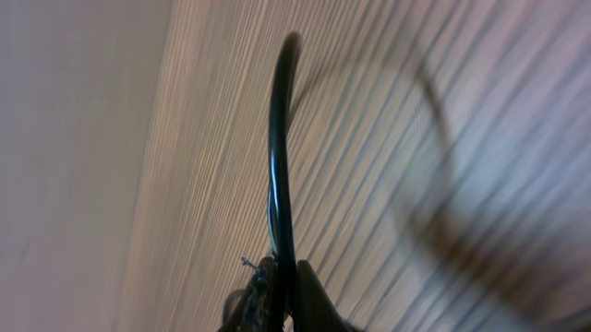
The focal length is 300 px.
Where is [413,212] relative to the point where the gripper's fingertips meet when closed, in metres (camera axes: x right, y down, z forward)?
(0.053, -0.014, 0.037)

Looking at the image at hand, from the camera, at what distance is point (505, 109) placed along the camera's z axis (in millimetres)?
107

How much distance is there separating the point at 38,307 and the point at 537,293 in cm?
55.1

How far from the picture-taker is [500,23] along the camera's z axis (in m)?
0.11

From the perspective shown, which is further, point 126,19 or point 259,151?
point 126,19

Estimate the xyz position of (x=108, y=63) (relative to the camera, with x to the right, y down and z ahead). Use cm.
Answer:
(-19.6, -10.8, 31.5)

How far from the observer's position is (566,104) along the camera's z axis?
9.6cm

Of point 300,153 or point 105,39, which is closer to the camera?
point 300,153

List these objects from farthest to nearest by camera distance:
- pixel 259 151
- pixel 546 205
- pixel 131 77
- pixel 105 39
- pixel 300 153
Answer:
pixel 131 77
pixel 105 39
pixel 259 151
pixel 300 153
pixel 546 205

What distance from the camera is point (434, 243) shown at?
0.13 metres

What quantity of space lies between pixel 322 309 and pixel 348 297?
10.6cm

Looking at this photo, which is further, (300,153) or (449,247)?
(300,153)

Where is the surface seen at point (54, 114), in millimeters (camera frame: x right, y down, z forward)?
(-249, -52, 308)

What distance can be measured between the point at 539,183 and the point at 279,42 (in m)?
0.16

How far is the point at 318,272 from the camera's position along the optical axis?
0.567ft

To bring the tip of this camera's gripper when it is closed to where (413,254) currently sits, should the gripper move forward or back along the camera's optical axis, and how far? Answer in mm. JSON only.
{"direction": "forward", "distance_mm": 38}

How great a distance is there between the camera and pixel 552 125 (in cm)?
9.8

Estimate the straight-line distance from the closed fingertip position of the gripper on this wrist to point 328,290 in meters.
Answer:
0.08

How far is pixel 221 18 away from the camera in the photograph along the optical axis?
0.24 m

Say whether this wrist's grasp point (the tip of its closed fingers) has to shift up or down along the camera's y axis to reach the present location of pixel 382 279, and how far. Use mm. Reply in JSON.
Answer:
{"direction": "down", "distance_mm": 21}

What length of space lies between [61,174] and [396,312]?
0.38 metres

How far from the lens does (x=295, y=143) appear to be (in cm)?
18.5

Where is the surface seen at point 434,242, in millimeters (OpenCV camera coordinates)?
(60, 33, 126)

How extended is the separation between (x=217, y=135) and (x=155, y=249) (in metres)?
0.19

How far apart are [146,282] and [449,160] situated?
0.39 m

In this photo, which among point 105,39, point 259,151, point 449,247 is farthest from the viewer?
point 105,39

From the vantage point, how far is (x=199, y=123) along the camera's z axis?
271 mm
